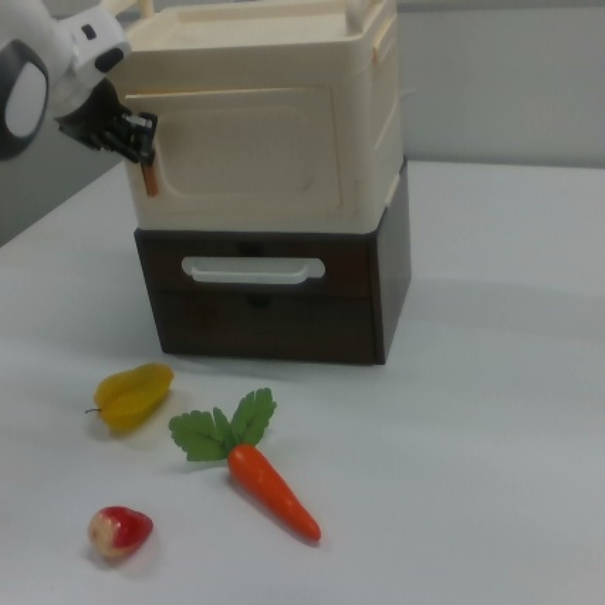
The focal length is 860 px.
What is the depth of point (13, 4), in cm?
80.9
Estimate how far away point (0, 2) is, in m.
0.797
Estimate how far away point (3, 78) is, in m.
0.803
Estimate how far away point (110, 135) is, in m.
1.020
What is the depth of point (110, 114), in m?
0.980
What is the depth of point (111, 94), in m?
0.977
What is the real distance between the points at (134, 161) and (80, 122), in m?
0.155
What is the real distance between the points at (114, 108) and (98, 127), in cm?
2.8
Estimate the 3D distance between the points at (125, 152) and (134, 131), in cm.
4.9
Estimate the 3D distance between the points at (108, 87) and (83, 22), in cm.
7.7
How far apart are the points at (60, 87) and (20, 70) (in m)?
0.089
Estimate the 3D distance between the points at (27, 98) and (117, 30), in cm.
14.9
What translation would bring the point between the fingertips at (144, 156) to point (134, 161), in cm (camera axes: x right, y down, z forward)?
-1.3, 0.6, -0.2
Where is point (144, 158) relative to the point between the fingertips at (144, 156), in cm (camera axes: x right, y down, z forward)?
0.4, 0.7, -2.6
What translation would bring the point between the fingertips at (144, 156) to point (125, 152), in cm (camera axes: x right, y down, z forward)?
-2.0, -0.1, -2.2
